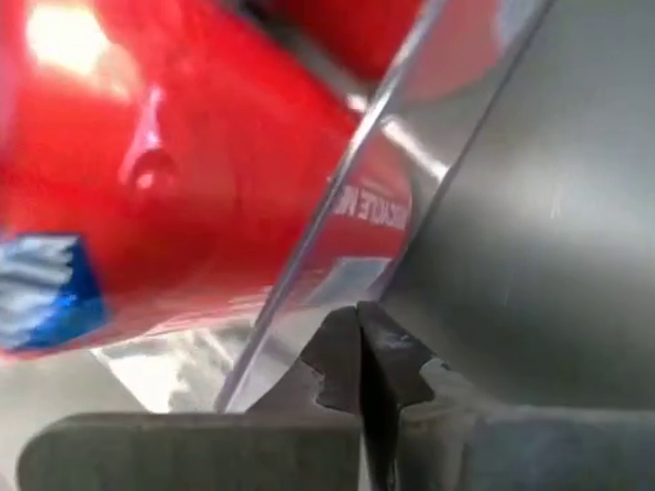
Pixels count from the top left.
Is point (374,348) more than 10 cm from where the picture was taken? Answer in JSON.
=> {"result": false}
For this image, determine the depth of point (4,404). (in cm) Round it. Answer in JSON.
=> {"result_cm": 25}
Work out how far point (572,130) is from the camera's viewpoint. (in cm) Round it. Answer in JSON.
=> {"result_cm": 13}
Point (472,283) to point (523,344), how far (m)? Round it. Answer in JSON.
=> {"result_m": 0.02}
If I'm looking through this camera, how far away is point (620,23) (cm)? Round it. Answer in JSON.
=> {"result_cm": 13}
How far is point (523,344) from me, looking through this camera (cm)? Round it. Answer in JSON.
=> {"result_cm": 13}
